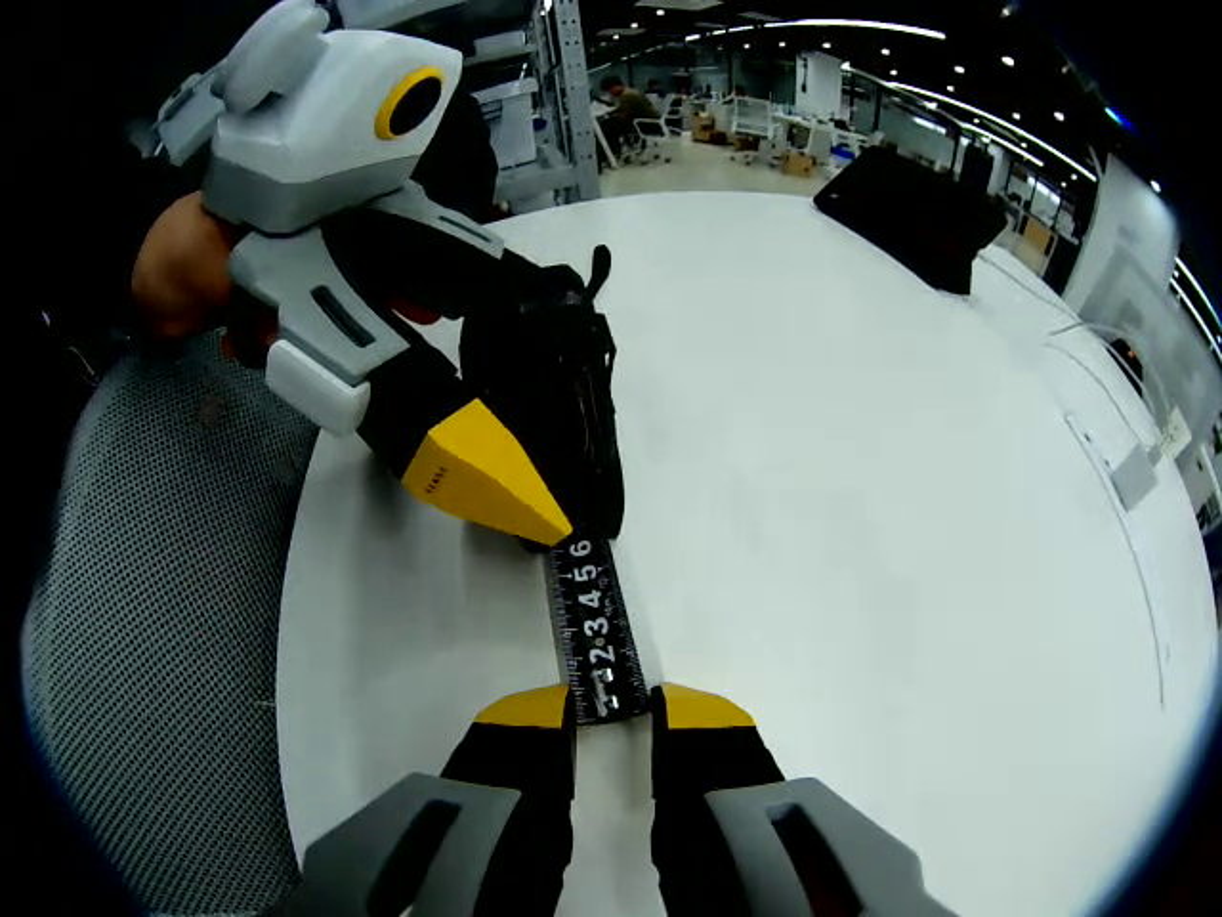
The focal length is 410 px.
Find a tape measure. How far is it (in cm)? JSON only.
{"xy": [608, 686], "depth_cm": 10.8}
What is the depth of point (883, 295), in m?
0.260
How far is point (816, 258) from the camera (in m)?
0.295
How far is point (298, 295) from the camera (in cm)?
8.1
